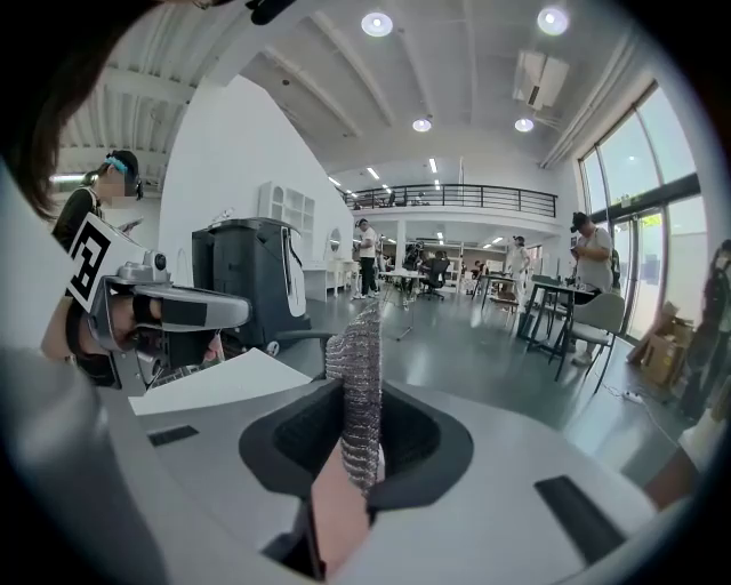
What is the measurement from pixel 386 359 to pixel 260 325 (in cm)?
101.3

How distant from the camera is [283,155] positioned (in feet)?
7.09

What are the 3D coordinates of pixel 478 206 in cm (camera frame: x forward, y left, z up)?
(437.5, -358.1, 272.5)

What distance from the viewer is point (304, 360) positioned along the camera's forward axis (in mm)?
1289

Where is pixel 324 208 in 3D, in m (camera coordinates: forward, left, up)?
(3.274, 0.756, 1.764)

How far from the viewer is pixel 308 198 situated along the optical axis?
106.02 inches

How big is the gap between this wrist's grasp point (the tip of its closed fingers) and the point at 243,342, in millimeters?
1350

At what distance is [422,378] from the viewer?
3.716 feet

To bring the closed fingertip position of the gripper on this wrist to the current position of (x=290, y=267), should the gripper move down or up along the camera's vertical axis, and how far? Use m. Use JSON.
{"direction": "up", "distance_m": 0.270}

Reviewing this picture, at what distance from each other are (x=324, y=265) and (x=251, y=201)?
4.845ft

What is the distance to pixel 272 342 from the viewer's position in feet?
3.96

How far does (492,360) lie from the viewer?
4.355 ft

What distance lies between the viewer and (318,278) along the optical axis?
9.640 ft

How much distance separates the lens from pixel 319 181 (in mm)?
2984

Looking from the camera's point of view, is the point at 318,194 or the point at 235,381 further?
the point at 318,194

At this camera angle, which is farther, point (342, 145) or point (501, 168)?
point (342, 145)

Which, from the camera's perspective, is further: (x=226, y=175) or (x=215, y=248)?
(x=226, y=175)

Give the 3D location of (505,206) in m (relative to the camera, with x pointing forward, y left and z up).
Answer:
(3.969, -4.341, 2.673)

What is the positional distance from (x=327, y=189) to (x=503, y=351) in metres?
4.00

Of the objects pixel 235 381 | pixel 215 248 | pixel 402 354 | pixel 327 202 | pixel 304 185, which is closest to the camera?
pixel 235 381

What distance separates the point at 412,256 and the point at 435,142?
13.561 ft

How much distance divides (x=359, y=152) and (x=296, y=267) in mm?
6222

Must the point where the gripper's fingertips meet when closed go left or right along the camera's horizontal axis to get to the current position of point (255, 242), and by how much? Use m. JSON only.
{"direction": "left", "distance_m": 0.700}

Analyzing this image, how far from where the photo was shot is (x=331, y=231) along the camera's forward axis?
360.5cm

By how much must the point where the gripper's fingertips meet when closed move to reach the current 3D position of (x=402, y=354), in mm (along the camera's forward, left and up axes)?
(1348, -367, -481)

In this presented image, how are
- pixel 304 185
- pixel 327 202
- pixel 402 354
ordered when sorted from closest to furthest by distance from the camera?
1. pixel 402 354
2. pixel 304 185
3. pixel 327 202

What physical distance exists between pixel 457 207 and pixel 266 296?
18.550ft
